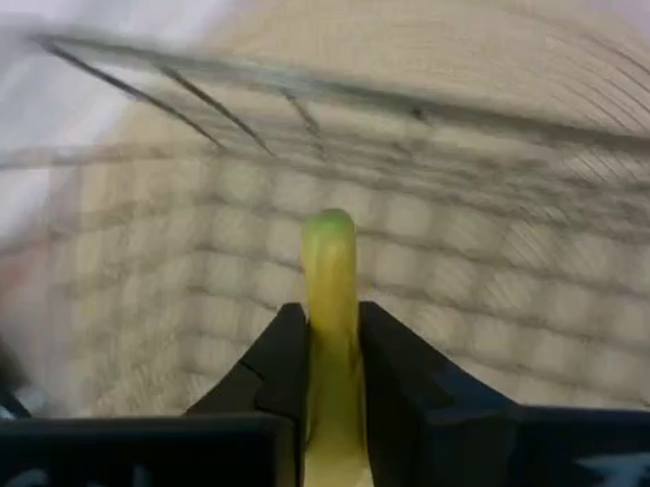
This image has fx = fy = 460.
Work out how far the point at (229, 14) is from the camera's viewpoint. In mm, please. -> Maybe 215 mm.
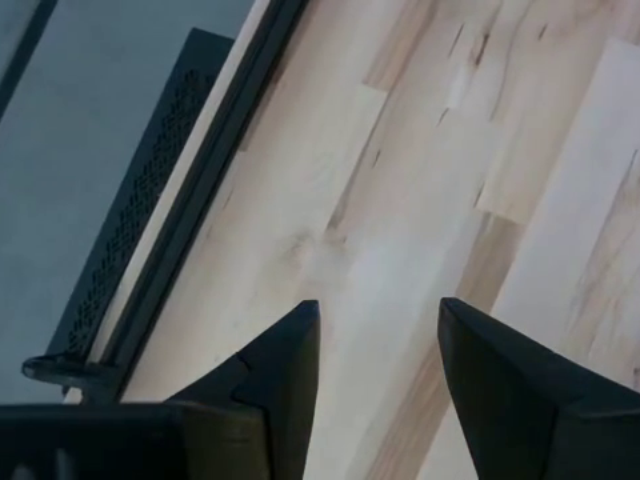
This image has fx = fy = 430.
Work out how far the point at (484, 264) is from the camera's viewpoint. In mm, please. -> Maybe 298 mm.
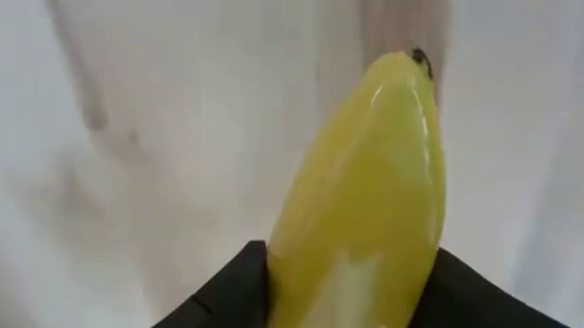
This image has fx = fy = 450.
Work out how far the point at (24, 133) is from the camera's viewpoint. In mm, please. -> Maybe 177 mm.
